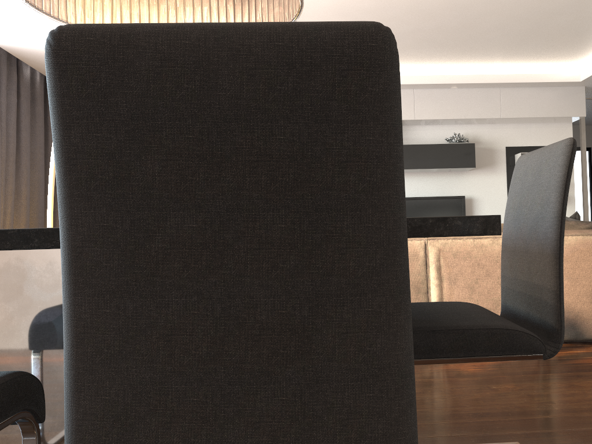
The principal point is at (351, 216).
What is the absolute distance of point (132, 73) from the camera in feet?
1.71

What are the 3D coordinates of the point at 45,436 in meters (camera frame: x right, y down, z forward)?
(-0.83, 0.60, 1.38)

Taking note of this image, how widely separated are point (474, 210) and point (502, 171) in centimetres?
66

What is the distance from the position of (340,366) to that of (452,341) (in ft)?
2.46

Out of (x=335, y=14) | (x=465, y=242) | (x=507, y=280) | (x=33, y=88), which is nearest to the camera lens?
(x=507, y=280)

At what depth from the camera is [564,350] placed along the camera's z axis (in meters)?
2.92

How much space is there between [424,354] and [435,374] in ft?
4.41

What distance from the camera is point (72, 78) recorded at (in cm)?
52

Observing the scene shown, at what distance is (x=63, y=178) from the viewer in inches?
21.5

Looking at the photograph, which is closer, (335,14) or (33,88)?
(335,14)

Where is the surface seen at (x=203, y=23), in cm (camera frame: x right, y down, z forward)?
(-15, -20, 53)

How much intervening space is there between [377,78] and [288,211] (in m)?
0.17

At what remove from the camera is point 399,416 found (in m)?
0.58

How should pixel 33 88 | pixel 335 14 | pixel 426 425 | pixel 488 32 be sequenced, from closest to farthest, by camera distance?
pixel 426 425
pixel 335 14
pixel 488 32
pixel 33 88

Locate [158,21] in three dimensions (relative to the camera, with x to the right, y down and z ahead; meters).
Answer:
(-0.62, -0.63, 1.63)

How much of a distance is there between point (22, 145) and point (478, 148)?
547 cm

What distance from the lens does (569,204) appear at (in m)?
7.05

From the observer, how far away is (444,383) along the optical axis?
2.37 meters

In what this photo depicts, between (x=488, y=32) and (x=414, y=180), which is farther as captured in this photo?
(x=414, y=180)

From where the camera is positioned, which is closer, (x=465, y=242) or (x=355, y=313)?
(x=355, y=313)

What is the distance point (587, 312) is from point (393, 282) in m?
2.80

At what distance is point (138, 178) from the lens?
0.54 m

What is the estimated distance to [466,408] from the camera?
205cm
